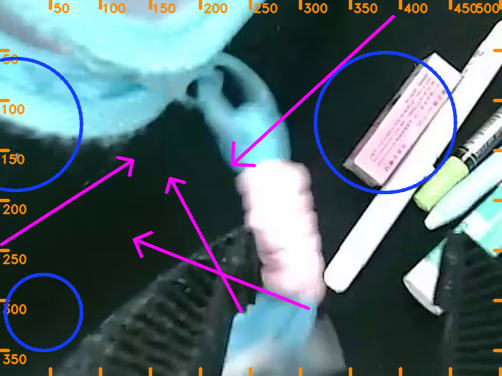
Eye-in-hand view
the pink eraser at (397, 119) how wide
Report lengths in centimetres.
about 1.8 centimeters
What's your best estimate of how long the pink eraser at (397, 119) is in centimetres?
about 6.1 centimeters
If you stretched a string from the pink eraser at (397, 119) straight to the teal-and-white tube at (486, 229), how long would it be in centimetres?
about 5.9 centimeters
